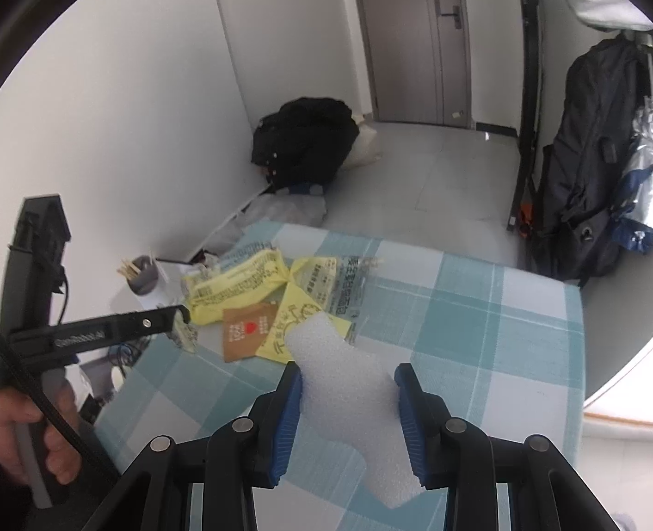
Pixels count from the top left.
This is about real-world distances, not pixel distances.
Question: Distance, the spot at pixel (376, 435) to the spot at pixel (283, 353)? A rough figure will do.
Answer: ~154 millimetres.

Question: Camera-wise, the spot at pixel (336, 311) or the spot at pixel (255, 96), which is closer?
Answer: The spot at pixel (336, 311).

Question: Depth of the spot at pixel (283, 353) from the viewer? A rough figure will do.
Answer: ~238 millimetres.

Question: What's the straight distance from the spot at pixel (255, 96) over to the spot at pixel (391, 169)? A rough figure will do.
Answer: ~813 millimetres.

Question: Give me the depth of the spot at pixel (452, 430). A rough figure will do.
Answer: ~65 millimetres.

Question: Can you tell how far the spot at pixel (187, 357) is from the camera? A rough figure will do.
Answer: ~270 millimetres.

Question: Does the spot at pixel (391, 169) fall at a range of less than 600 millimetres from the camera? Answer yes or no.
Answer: No.

